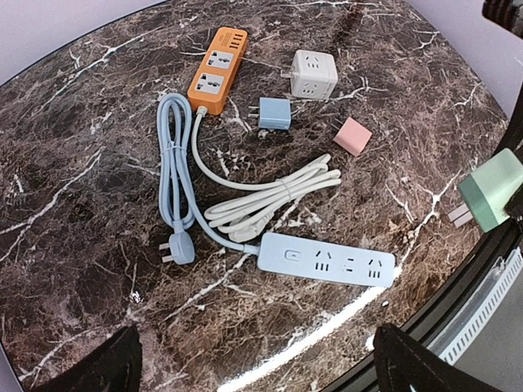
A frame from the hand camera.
If this photo were rotated a full 360 degrees, would the green adapter end up to the left or right of the orange power strip?
Right.
To nudge the green adapter with the gripper, which way should the gripper head, right or left, from the camera's view?
Right.
Would a coin placed midway between the orange power strip and the white cube socket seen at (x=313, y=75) be on the right of the white cube socket in the photo?
No.
If someone blew on the pink block seen at (x=353, y=136) from the side facing the middle of the photo, which way would it drift in the image, left or right?
Right.
